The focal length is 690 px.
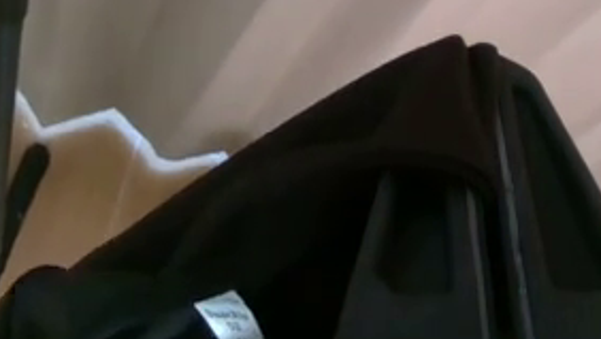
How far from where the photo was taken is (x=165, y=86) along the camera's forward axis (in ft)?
3.791

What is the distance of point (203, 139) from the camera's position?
1.290 meters

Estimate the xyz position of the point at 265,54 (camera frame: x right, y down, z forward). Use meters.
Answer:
(-0.046, -0.165, 1.006)

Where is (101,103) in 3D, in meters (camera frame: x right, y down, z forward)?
(-0.344, -0.120, 1.298)

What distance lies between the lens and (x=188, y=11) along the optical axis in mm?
981

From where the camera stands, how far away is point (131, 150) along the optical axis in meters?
1.370

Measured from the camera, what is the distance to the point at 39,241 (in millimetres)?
1258

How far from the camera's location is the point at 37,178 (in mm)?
1274

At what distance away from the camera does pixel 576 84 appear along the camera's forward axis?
3.001 ft

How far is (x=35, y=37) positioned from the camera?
41.13 inches

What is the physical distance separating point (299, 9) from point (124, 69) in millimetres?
413

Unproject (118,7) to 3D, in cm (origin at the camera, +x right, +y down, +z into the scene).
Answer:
(-24.5, -22.5, 99.1)

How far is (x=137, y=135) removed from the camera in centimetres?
138.2
